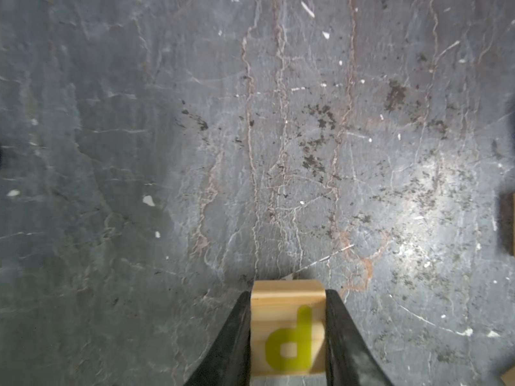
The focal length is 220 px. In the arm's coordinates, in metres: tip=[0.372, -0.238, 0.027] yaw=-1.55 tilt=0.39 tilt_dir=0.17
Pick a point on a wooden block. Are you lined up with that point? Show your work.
Wooden block: pixel (287, 334)
Spot straight below the gripper: (289, 306)
Offset right in the image ≈ 0.000 m
Offset up in the image ≈ -0.002 m
Image right, in the arm's axes = (cos(yaw), sin(yaw)) = (cos(-1.55), sin(-1.55)) = (0.021, -1.000)
Image up, in the arm's axes = (-sin(yaw), cos(yaw)) = (1.000, 0.021)
Move = offset right * image right + offset up * image up = 0.000 * (0.021, -1.000) + (-0.002) * (1.000, 0.021) = (-0.002, 0.000) m
Goal = tip + move = (0.372, -0.238) + (-0.002, 0.000) = (0.370, -0.238) m
Length of the move = sqrt((-0.002)^2 + 0.000^2) = 0.002 m
Lined up (within 0.02 m)? 0.002 < 0.02, so yes
